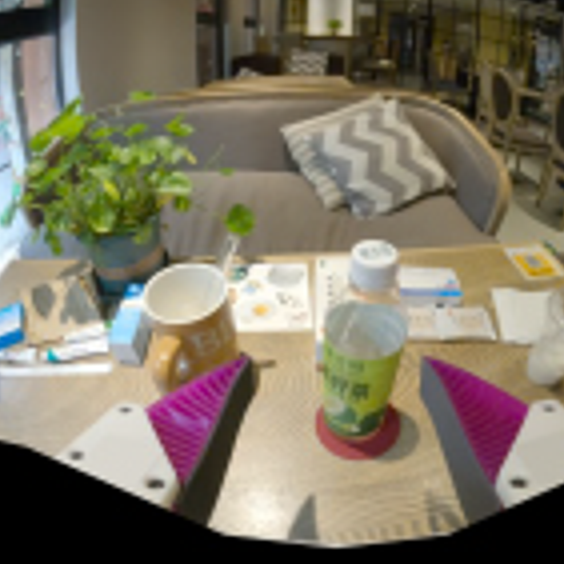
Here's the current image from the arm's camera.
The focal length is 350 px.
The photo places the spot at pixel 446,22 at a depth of 4.08 meters.
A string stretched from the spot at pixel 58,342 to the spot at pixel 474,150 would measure 1.28 meters.
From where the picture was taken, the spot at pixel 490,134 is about 2.41 meters away.
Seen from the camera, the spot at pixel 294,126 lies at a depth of 1.21 meters.
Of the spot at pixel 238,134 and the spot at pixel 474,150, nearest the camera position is the spot at pixel 474,150.
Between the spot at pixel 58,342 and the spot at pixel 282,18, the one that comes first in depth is the spot at pixel 58,342.
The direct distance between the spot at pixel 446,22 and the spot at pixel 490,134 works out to 3.53 meters.
